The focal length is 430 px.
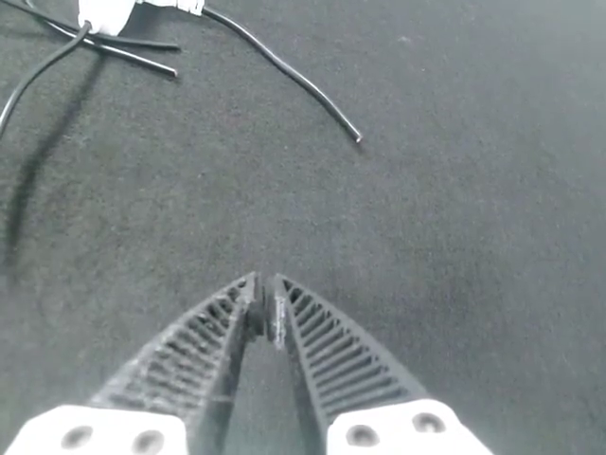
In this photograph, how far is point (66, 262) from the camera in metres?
0.174

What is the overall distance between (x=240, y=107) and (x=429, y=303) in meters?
0.135

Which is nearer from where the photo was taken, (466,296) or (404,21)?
(466,296)

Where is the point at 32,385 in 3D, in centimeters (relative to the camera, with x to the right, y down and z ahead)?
(-9.4, 5.8, 15.3)

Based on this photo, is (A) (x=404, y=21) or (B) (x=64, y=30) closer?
(B) (x=64, y=30)

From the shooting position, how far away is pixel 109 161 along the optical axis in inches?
7.76

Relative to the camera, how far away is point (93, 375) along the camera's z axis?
0.158 meters

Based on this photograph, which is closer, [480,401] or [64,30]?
[480,401]

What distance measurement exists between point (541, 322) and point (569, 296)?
0.074ft

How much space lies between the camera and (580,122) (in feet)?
0.867

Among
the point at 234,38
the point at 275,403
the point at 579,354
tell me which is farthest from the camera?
the point at 234,38

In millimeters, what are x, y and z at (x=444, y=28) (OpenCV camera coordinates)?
(97, -127, 283)

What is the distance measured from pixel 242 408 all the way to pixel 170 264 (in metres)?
0.065

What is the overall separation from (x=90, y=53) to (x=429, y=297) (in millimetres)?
209

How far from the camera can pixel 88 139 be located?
200mm

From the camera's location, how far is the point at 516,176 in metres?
0.236

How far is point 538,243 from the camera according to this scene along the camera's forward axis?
22.2 cm

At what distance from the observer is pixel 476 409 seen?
0.591ft

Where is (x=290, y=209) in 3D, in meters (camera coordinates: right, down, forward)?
(-0.003, -0.007, 0.203)

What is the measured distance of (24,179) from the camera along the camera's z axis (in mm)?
186

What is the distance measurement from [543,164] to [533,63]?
8.7cm

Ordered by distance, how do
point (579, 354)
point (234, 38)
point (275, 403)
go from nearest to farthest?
point (275, 403) < point (579, 354) < point (234, 38)

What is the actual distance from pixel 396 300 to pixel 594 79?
22.2 centimetres
